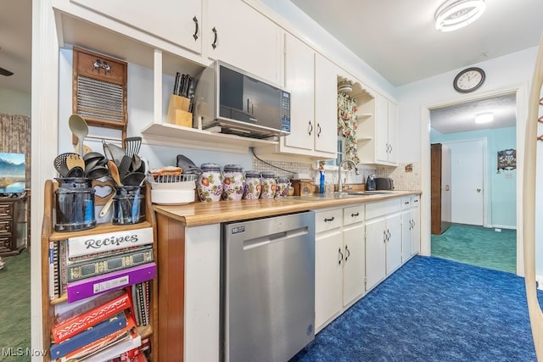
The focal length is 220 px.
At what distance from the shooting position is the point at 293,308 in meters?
1.21

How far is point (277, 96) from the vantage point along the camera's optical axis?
1.50 metres

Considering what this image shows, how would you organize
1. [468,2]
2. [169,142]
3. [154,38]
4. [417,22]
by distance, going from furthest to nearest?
[417,22] → [468,2] → [169,142] → [154,38]

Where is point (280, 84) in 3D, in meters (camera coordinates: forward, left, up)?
(1.67, -0.07, 0.72)

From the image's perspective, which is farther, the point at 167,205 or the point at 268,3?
the point at 268,3

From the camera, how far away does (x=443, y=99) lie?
3.00m

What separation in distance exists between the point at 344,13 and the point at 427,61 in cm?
146

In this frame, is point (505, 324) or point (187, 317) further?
point (505, 324)

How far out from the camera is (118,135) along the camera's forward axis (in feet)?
4.08

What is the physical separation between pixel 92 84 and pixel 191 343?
1.31m

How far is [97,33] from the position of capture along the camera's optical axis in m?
1.05

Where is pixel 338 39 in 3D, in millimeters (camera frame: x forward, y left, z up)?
(2410, -715, 1521)

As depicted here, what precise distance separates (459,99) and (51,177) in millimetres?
4006

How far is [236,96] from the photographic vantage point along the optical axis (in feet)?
4.20

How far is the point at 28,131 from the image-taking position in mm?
3604

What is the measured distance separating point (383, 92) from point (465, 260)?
241 centimetres

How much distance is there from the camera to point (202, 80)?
1335mm

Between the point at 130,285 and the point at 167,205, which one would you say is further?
the point at 167,205

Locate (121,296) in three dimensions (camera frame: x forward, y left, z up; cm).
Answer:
(105, 70, -54)

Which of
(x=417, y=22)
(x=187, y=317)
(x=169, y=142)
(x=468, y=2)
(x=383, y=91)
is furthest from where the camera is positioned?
(x=383, y=91)

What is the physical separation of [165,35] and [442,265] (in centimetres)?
346

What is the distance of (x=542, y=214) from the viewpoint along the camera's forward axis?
2.34m

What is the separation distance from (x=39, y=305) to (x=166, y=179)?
75cm
